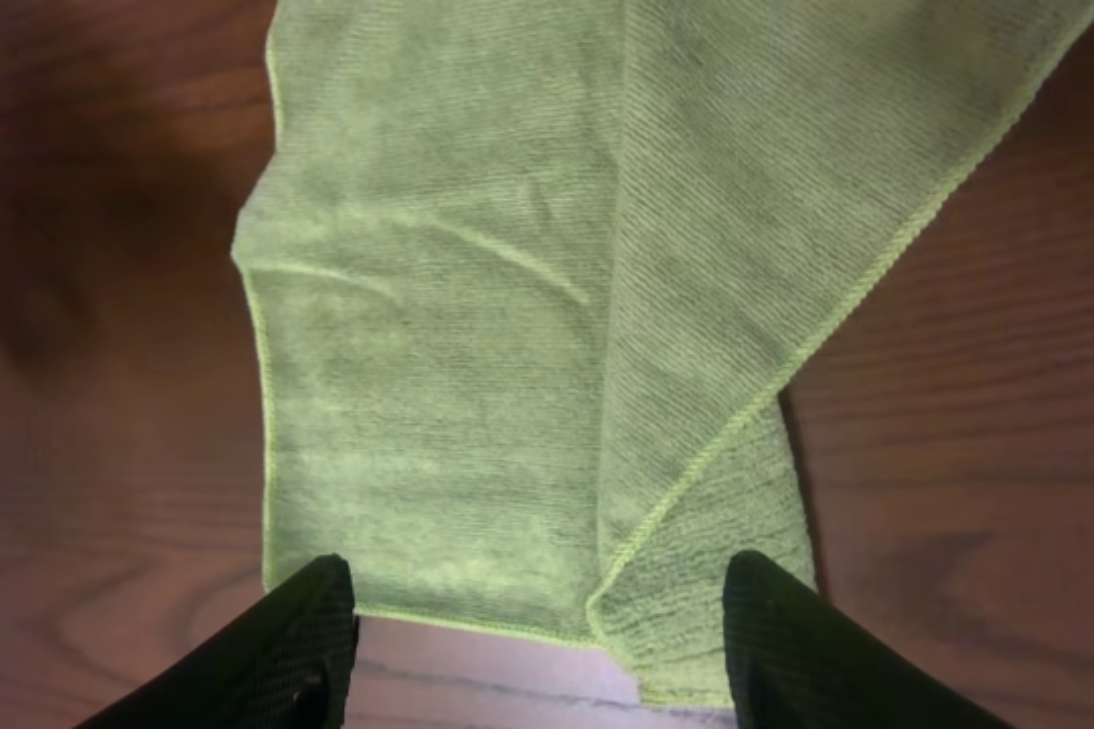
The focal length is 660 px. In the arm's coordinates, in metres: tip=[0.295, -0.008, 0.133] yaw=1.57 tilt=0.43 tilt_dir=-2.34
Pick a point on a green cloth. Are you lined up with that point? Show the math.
Green cloth: pixel (598, 191)
Going straight down, the gripper lands at: (656, 418)
Offset right in the image ≈ -0.023 m
Offset up in the image ≈ 0.075 m
Image right, in the arm's axes = (cos(yaw), sin(yaw)) = (cos(1.57), sin(1.57)) = (0.001, 1.000)
Image up, in the arm's axes = (-sin(yaw), cos(yaw)) = (-1.000, 0.001)
Move = offset right × image right + offset up × image up = -0.023 × (0.001, 1.000) + 0.075 × (-1.000, 0.001) = (-0.075, -0.023) m
Target = tip + move = (0.295, -0.008) + (-0.075, -0.023) = (0.220, -0.031) m
Length of the move = √((-0.075)² + (-0.023)²) = 0.078 m
Lined up (within 0.02 m)? 0.078 ≥ 0.02, so no
